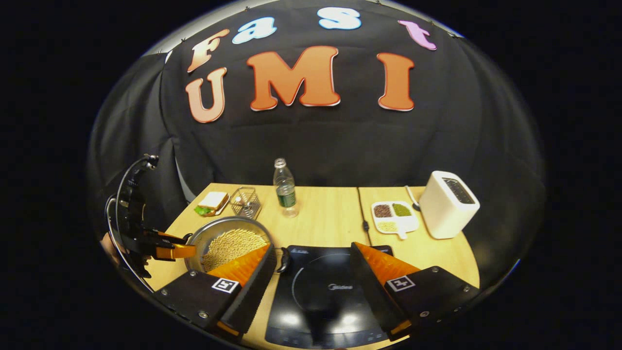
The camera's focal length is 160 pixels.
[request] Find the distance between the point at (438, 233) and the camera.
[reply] Approx. 13.6 inches.
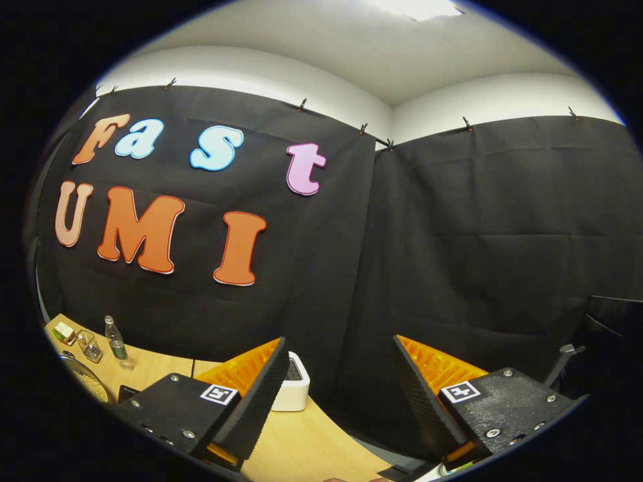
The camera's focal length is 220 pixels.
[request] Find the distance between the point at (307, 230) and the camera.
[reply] Approx. 36.1 inches.
